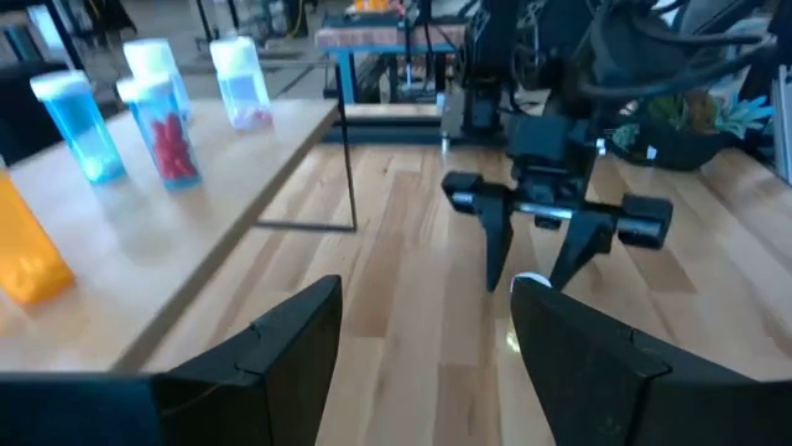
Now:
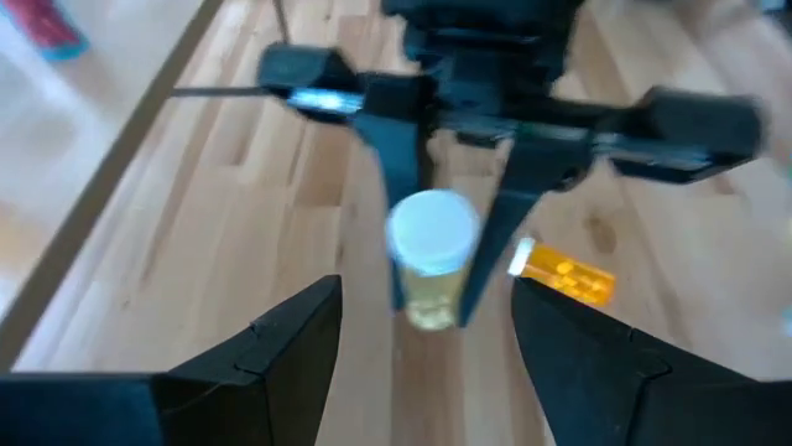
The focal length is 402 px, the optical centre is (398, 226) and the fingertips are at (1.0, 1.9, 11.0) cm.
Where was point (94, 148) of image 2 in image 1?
[189, 258]
